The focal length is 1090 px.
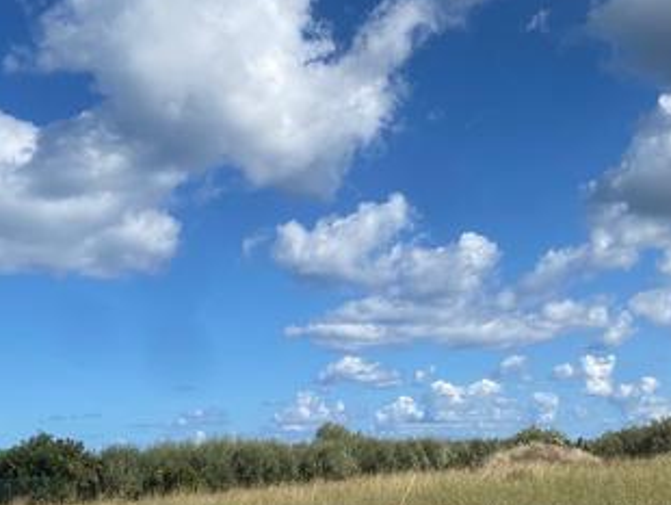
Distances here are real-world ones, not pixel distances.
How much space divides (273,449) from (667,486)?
26.5 metres

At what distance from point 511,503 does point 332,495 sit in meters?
8.44

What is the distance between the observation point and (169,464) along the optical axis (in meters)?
40.1

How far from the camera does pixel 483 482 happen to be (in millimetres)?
27321

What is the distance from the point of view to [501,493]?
2148 cm

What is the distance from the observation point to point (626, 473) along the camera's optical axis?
82.9 feet

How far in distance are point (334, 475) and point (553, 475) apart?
16.4 metres

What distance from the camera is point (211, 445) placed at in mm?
42727

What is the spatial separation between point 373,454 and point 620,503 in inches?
1301

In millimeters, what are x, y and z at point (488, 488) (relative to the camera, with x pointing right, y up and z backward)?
(3346, -5179, -23594)

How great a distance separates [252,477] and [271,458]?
1340mm

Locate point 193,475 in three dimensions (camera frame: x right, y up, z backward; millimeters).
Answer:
(-5159, -8139, -39468)

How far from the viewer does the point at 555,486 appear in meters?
22.3

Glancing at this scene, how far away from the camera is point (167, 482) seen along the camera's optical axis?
3964cm

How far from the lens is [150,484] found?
39.5m

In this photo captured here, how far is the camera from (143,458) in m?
40.3

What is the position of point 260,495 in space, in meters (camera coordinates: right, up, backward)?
(-1.97, -6.43, -28.62)
